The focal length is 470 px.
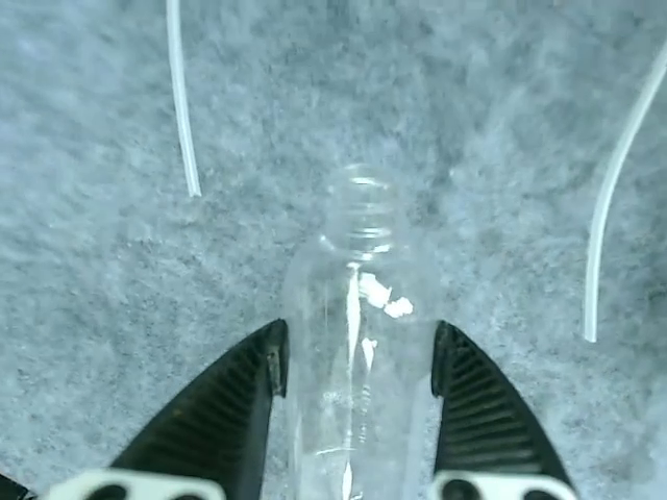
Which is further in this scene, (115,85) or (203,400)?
(115,85)

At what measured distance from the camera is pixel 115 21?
5.00 inches

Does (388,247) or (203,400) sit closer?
(203,400)

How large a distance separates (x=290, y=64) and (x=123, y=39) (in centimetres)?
4.6

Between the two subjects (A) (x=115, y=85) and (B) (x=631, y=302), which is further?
(B) (x=631, y=302)

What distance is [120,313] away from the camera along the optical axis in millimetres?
158

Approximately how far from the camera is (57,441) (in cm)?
17.9

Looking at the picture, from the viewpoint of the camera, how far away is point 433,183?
142mm

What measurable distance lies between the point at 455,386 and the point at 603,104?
91mm

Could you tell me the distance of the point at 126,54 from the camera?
130 millimetres

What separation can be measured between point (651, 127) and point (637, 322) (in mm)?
64

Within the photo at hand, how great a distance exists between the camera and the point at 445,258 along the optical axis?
0.150 meters

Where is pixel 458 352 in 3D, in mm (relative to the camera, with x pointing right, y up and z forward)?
(28, -25, 116)

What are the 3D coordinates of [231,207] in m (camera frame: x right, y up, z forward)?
(-0.035, 0.013, 0.145)

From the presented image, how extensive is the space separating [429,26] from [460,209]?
5.2 centimetres

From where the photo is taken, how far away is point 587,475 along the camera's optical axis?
183 mm

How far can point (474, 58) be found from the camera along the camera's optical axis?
13.0cm
